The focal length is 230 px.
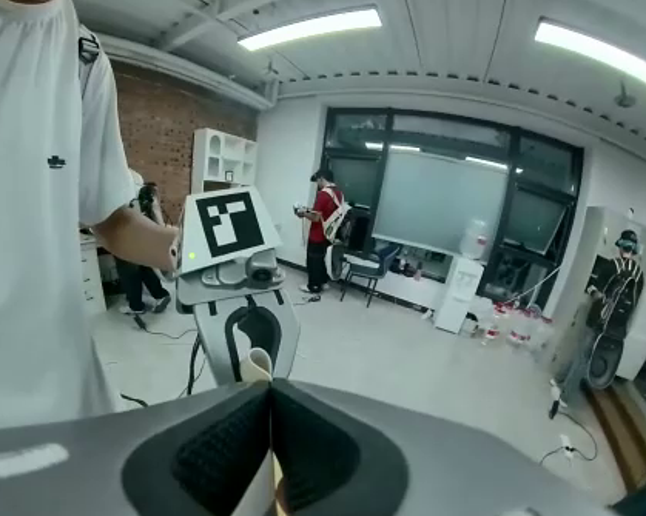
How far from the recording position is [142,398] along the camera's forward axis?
101.7 centimetres

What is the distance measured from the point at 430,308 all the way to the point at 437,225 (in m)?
1.10

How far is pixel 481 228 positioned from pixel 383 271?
1.19 meters

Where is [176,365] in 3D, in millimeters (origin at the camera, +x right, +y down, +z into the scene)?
(-1013, 781, 1347)

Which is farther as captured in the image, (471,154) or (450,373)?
(471,154)

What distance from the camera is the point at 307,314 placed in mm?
2455

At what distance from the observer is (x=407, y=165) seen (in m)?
3.12

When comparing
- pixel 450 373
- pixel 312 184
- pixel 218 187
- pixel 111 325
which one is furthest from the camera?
pixel 312 184

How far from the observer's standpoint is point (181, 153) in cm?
243.6

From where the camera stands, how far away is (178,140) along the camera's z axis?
92.36 inches

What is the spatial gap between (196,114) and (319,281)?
2729 mm

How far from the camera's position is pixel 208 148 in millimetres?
2535

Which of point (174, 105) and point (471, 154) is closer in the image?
point (174, 105)

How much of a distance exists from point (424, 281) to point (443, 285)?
24.4cm

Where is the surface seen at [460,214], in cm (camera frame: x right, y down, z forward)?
(182.5, -56.5, 298.1)

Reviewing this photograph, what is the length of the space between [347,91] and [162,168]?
2.60 m

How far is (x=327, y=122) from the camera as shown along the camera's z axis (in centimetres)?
334.2

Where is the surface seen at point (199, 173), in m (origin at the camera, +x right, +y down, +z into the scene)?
(-1.531, -1.111, 2.605)

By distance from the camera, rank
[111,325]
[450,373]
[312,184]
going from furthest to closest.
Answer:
[312,184], [450,373], [111,325]

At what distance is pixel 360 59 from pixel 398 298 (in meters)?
2.99

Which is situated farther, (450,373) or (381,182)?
(381,182)

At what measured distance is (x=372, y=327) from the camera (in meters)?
2.48

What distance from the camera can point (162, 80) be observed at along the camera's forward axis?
1.89 metres
